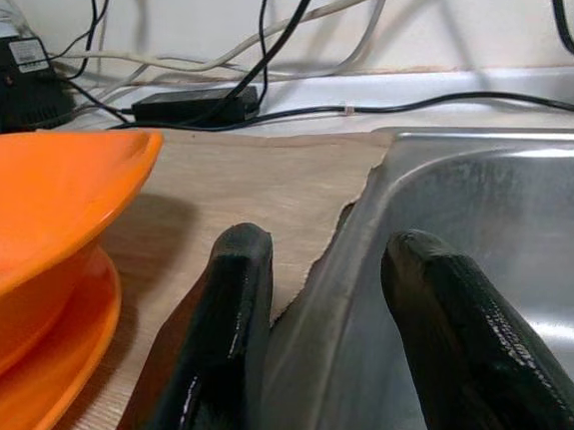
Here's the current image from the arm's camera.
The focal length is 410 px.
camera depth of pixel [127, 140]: 18 centimetres
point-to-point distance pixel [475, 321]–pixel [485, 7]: 38 centimetres
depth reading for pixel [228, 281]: 7 centimetres
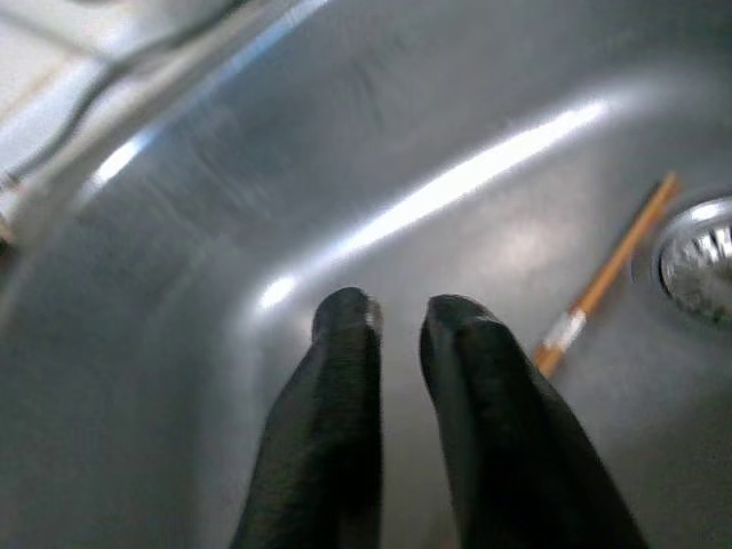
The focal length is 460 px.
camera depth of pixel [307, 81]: 30 centimetres
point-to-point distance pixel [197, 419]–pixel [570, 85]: 36 centimetres
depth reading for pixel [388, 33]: 29 centimetres
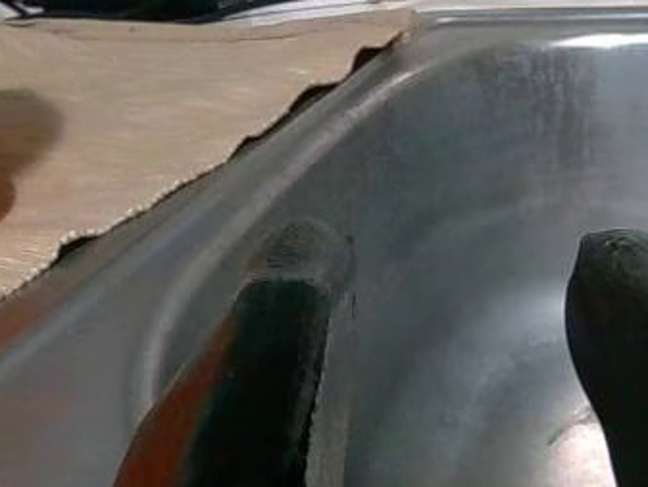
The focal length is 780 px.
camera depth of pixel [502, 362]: 41 centimetres
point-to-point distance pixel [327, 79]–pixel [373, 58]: 4 centimetres
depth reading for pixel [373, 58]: 36 centimetres
